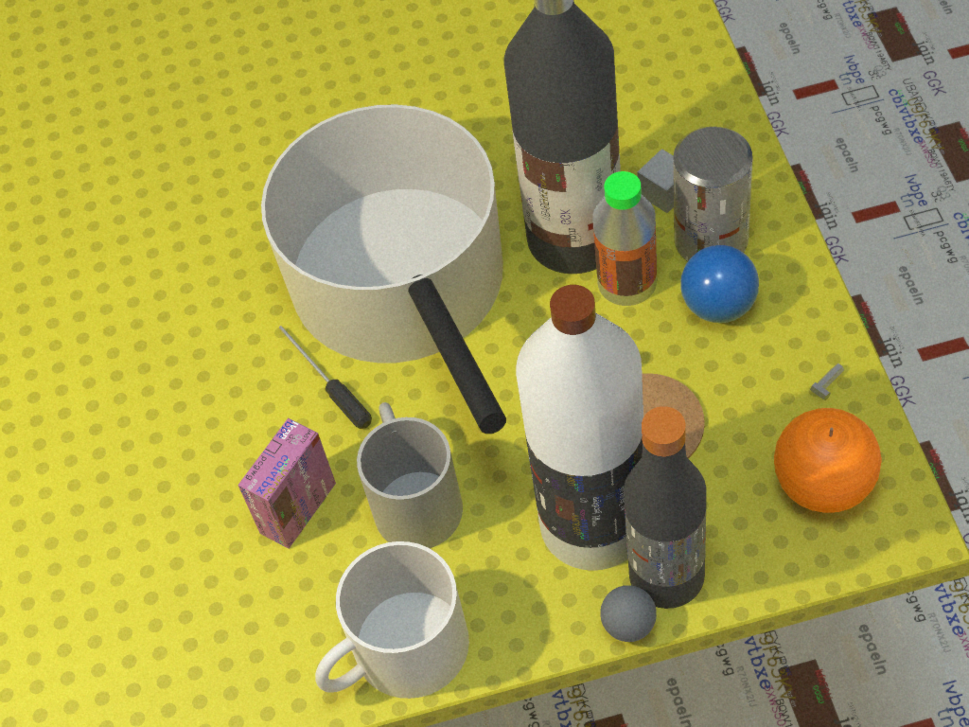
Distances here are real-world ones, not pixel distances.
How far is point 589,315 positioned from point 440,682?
0.352 m

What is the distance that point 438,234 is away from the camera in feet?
5.116

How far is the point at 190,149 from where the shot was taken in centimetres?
165.1

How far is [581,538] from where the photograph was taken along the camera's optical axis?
1.319 meters

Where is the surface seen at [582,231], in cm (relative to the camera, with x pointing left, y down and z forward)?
(-8.5, -11.4, 147.4)

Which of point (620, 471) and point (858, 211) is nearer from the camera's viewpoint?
point (620, 471)

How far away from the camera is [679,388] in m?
1.444

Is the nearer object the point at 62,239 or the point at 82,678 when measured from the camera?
the point at 82,678

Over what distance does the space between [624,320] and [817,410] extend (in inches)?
8.45

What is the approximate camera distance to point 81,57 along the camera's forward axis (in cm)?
173.3

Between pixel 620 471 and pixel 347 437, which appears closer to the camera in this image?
pixel 620 471

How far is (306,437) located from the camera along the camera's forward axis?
1.359 m

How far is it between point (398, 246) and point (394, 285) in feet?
0.548

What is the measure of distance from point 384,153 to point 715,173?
316 millimetres

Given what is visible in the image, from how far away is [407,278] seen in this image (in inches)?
60.45

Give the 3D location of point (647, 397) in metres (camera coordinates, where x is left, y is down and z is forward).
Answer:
(-0.138, 0.028, 1.443)

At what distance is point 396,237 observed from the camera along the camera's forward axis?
1562 millimetres
